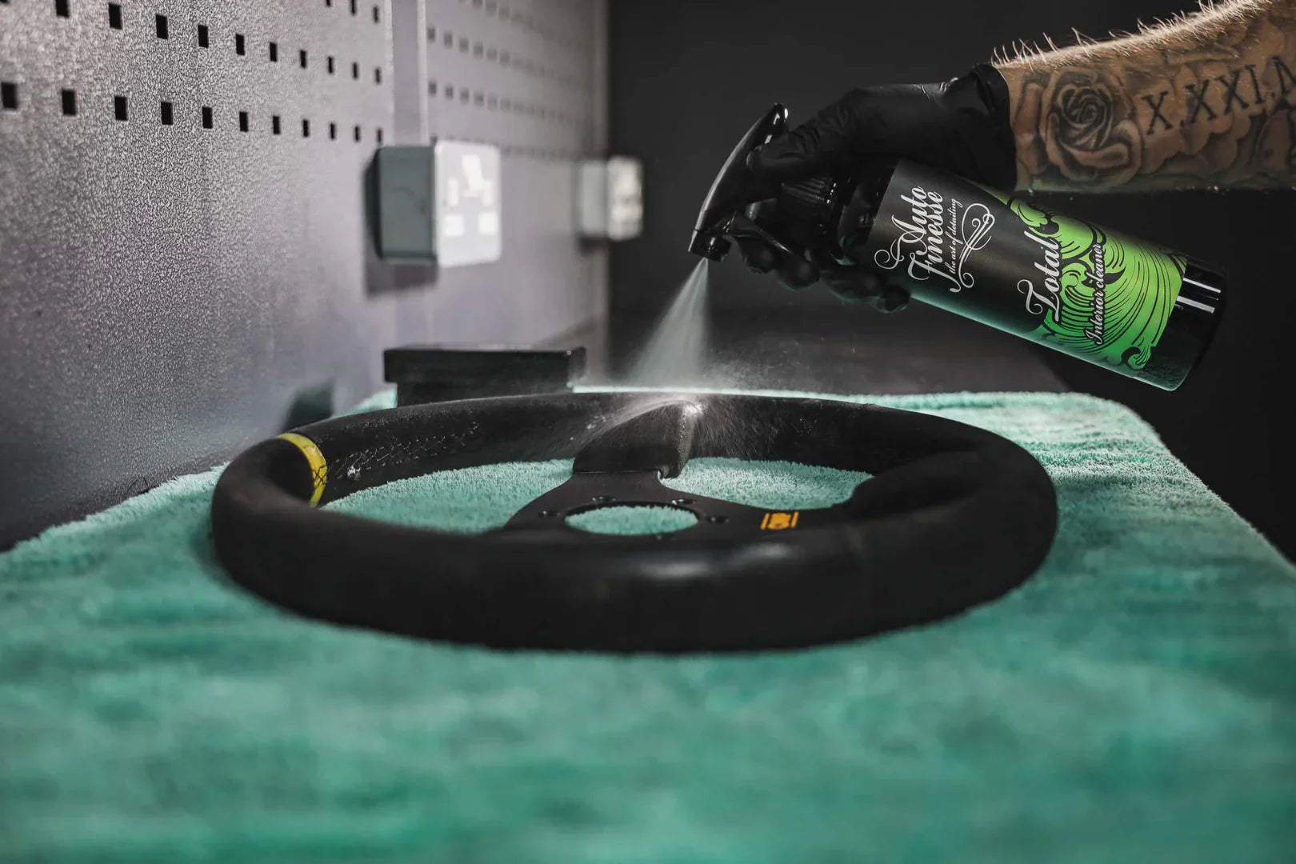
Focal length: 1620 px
Please tell me the depth of the wall switch plate at x=467, y=204 as seen from the camera. [centimeters]
Answer:
113.3 cm or so.
Where along the depth axis is the black spray bottle at x=980, y=257, counting from the camera in centimeters?
Answer:
That's 78.7 cm.
What is the depth value of the spray trigger head at x=736, y=192 in centimeters?
Answer:
The depth is 83.0 cm.
Say how far the black steering wheel rim at x=639, y=587 is from the wall switch plate at x=467, y=204. [centimeters]
Answer:
About 60.1 cm, straight-line.
Determine whether the black steering wheel rim at x=639, y=587 is positioned farther from the camera than the black nitrile glove at x=876, y=136. (Y/N)
Answer:
N
closer to camera: point x=114, y=168 or point x=466, y=713?
Answer:
Pretty sure it's point x=466, y=713.
Quick one: depth of point x=2, y=539 in centimeters?
Answer:
It's roughly 72.1 cm from the lens.
